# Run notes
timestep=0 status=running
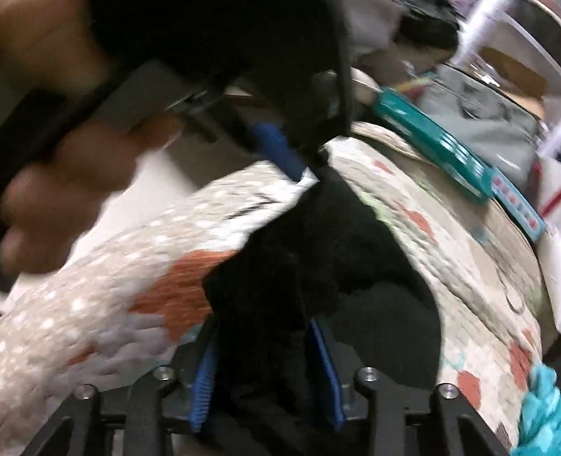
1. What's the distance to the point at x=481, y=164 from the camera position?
50.6 cm.
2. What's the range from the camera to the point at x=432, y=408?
6.0 cm.
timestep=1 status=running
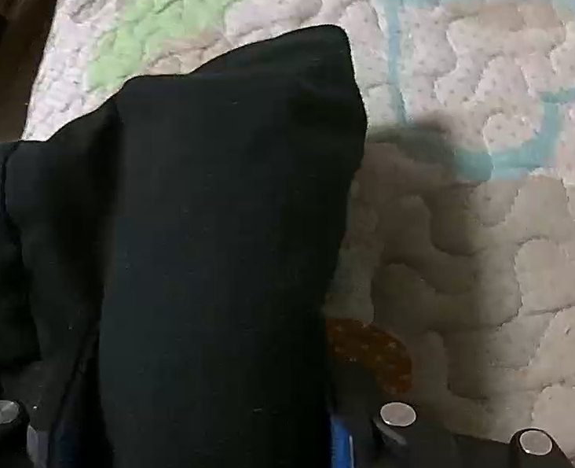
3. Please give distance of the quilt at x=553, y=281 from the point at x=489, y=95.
6.7 cm.
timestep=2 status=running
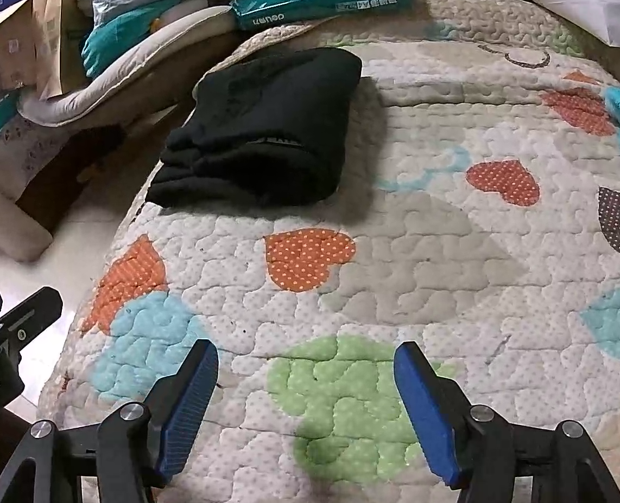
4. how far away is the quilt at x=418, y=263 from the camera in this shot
20.2 cm.
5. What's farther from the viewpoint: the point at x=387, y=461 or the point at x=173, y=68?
The point at x=173, y=68.
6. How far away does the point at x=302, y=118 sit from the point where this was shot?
21.6 cm.
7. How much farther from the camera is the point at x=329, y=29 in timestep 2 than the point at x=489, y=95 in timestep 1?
33.3 cm.
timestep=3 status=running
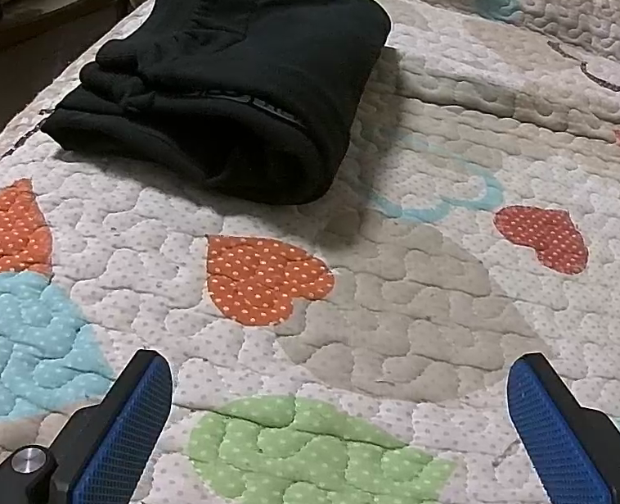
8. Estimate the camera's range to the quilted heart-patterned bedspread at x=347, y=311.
22.7 cm.
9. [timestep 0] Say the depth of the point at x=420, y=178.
52.1 cm.
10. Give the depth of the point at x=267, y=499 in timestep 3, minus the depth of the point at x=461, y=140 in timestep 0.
-44.8 cm.
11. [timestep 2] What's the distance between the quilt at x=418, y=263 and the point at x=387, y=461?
12.0 cm.
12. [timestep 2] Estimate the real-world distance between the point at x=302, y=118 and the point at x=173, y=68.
45.7 cm.
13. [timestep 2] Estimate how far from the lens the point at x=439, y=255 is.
20.3 cm.
